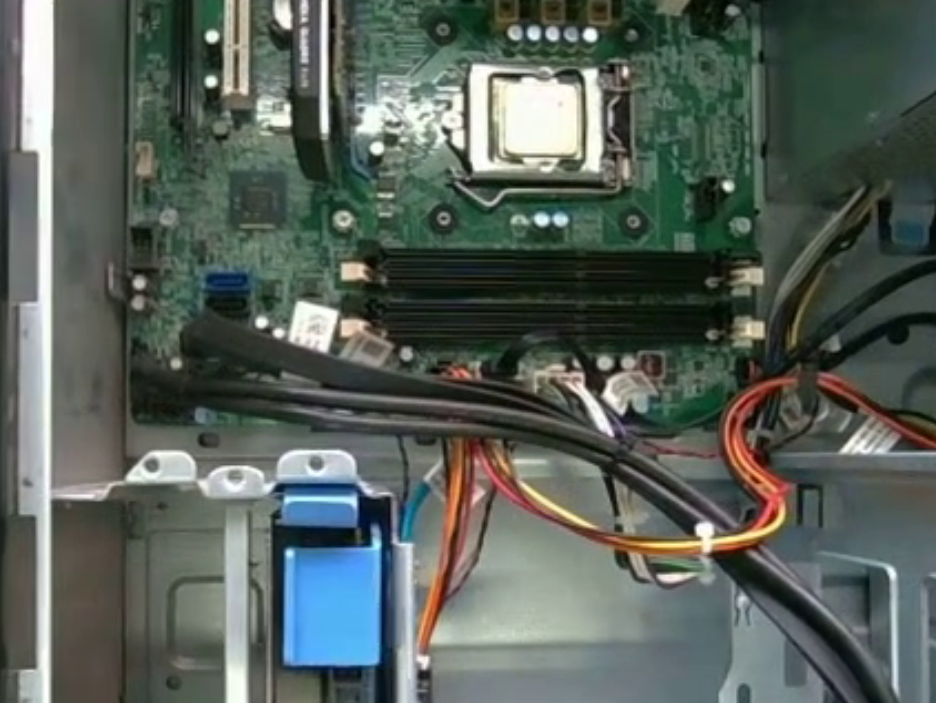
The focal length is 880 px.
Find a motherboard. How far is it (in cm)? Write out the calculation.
Position in the image: (444, 129)
Endpoints: (131, 158), (753, 158)
Apparent size = 753 − 131 = 622 px
Real size ≈ 24.5 cm
Depth = focal length × real size / apparent size = 880 × 24.5 / 622 = 34.7 cm
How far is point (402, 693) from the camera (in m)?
0.207
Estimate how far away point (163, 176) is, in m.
0.337
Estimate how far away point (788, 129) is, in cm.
34.1
